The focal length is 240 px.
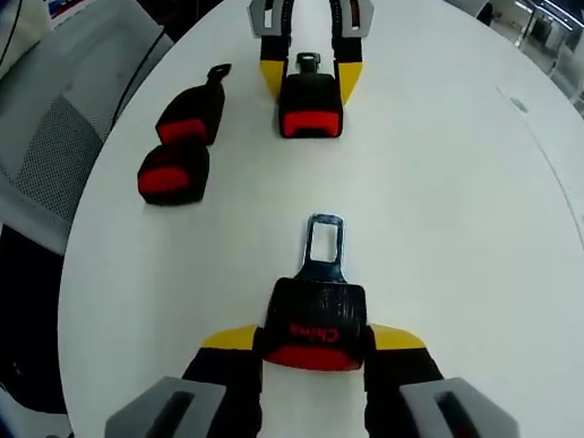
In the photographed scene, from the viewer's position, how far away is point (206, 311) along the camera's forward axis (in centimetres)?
13.3

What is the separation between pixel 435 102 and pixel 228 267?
27.9 cm

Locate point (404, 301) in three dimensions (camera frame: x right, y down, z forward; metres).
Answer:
(0.069, 0.051, 0.130)

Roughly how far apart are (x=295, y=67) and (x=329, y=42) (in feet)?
0.35

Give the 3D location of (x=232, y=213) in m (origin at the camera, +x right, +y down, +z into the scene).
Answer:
(-0.041, -0.004, 0.164)

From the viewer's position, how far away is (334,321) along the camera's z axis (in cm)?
10.7

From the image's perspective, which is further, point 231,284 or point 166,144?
point 166,144

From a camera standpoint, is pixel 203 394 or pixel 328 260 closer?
pixel 203 394

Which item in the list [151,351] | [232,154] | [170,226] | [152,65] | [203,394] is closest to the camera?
[203,394]

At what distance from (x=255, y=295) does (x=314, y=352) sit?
5.2cm

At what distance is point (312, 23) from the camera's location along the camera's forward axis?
1.120 feet

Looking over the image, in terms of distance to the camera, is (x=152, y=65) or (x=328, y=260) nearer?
(x=328, y=260)

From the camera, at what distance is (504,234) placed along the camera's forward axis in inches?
5.68

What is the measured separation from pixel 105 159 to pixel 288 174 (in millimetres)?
214

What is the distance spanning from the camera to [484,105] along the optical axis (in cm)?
23.1

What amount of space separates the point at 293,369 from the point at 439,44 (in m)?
0.59

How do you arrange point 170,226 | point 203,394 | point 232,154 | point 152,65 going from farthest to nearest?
point 152,65
point 232,154
point 170,226
point 203,394

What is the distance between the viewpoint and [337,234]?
14.8 cm

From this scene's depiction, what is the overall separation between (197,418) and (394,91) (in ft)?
1.01

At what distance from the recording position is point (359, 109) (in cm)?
21.1

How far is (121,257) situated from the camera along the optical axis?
0.15m

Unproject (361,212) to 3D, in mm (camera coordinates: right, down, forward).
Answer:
(47, -5, 159)

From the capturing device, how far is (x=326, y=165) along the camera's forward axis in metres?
0.18
